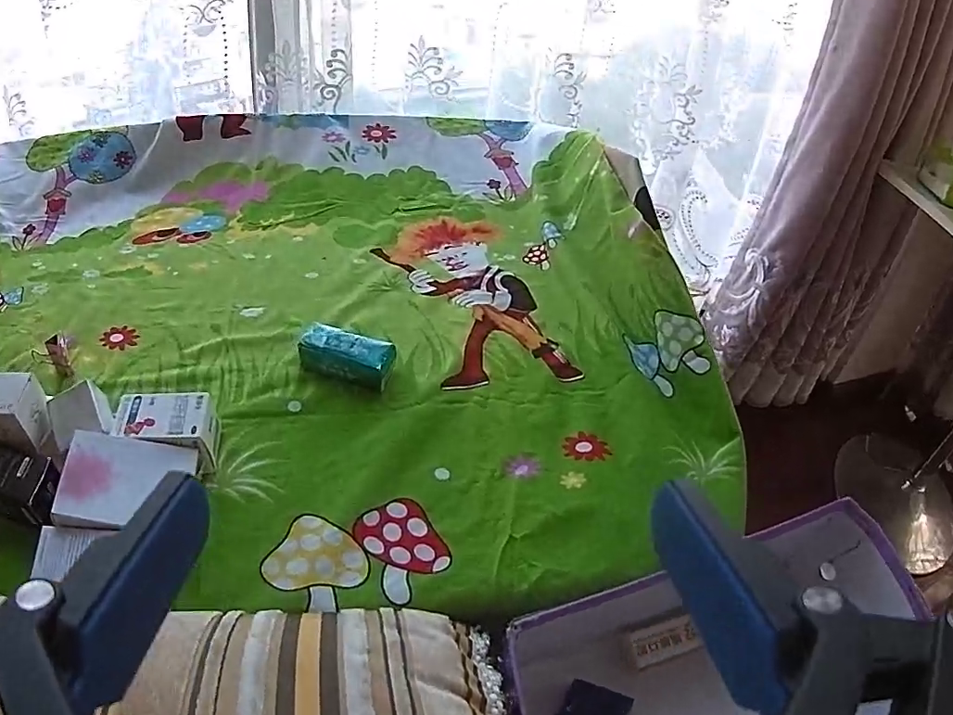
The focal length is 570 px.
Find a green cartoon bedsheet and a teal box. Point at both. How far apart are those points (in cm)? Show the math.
Green cartoon bedsheet: pixel (553, 384), depth ≈ 44.7 cm
Teal box: pixel (327, 351), depth ≈ 42.7 cm
Difference across the image ≈ 17.8 cm
Depth difference = 44.7 - 42.7 = 2.0 cm
Straight-line distance = √(difference across the image² + depth difference²) = √(17.8² + 2.0²) = 17.9 cm
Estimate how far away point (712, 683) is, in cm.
33.4
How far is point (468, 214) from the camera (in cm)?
65.0
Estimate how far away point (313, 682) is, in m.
0.20
